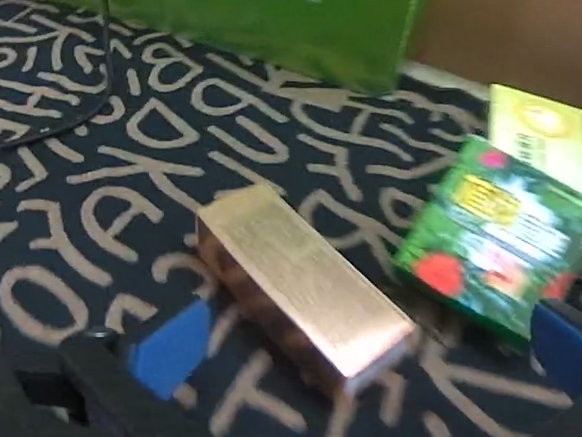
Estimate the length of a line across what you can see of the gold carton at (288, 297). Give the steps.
Physical size ≈ 3.6 cm
Edges: (262, 325), (334, 248)
Size in the image = √((334 − 262)² + (325 − 248)²) = 105 px
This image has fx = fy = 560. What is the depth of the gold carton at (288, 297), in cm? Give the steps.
Depth = focal length × physical size / size in the image = 560 × 3.6 / 105 = 19.2 cm
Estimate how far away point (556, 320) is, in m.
0.127
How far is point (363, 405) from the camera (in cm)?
17.3
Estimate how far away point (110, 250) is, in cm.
19.9
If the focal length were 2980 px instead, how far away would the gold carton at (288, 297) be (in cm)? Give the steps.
Depth = focal length × physical size / size in the image = 2980 × 3.6 / 105 = 102.2 cm
